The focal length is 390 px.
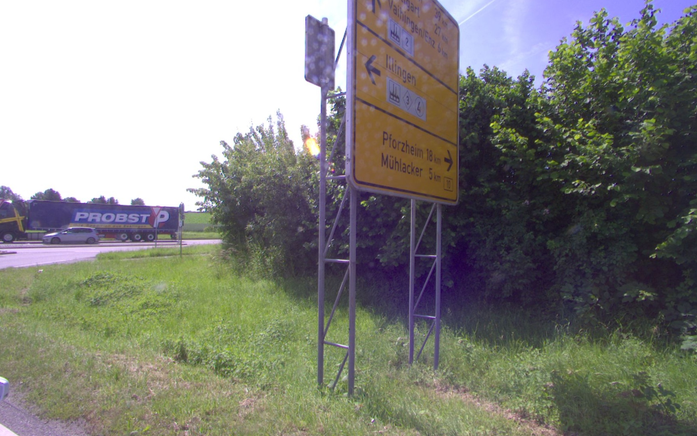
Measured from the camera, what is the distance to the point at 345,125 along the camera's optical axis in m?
3.98

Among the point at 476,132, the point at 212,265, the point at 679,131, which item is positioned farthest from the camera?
the point at 212,265

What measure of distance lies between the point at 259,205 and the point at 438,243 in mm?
7733

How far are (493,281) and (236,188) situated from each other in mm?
9654

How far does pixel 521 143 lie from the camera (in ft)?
22.1

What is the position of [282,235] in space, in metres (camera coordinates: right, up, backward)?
(-1.87, -0.46, -11.24)

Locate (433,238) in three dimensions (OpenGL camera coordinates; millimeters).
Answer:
(1640, -379, -7523)

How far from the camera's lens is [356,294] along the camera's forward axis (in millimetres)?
8480

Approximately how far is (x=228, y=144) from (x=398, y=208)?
864 cm

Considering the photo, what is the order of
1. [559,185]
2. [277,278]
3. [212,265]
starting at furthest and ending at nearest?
[212,265] > [277,278] > [559,185]

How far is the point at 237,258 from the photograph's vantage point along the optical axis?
1286cm

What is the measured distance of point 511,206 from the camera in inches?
287

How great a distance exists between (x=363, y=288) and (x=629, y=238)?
17.5ft

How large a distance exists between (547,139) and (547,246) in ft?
6.37

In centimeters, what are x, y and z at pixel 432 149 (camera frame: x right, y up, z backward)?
(108, 84, -505)

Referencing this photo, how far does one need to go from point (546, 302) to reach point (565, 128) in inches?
121

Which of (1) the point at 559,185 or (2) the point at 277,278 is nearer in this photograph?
(1) the point at 559,185

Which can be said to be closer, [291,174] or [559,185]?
[559,185]

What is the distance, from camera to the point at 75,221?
1624 inches

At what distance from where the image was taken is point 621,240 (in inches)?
244

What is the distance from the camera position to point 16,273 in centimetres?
1402

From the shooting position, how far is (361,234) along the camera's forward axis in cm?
866

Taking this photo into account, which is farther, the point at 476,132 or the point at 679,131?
the point at 476,132
